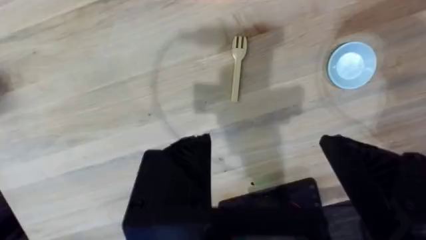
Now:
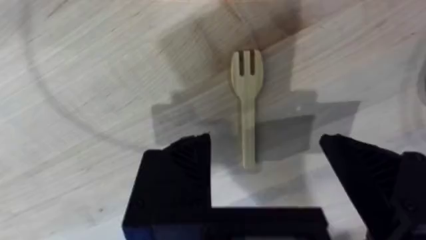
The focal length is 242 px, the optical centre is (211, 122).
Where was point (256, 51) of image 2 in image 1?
[244, 37]
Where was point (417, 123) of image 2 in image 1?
[325, 93]
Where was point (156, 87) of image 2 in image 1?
[197, 46]
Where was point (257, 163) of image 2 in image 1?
[239, 99]
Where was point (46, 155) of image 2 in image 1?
[135, 72]
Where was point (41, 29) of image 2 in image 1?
[157, 12]
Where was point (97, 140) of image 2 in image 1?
[162, 69]
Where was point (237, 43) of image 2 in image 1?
[236, 33]
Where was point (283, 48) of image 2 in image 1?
[257, 39]
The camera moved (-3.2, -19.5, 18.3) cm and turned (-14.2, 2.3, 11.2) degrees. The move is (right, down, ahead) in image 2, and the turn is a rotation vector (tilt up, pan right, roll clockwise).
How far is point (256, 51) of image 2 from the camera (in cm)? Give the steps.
In image 1: (244, 37)
Lens distortion: small
Corrected for the turn = (244, 37) rotated by (14.2, -2.3, -11.2) degrees = (212, -42)
Shift in y = -42 - 51 = -93 px
Pixels from centre = -42 - 122 = -164 px
Depth = (focal length × move down - pixels from centre × move ahead) / shift = (242 × (-19.5) - (-164) × 18.3) / (-93) = (-4719 - (-3001.2)) / (-93) = -1717.8 / (-93) = 18.5 cm
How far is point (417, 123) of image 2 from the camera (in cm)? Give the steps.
In image 1: (325, 93)
Lens distortion: small
Corrected for the turn = (325, 93) rotated by (14.2, -2.3, -11.2) degrees = (307, 8)
Shift in y = 8 - 123 = -115 px
Pixels from centre = 8 - 122 = -114 px
Depth = (focal length × move down - pixels from centre × move ahead) / shift = (242 × (-19.5) - (-114) × 18.3) / (-115) = (-4719 - (-2086.2)) / (-115) = -2632.8 / (-115) = 22.9 cm
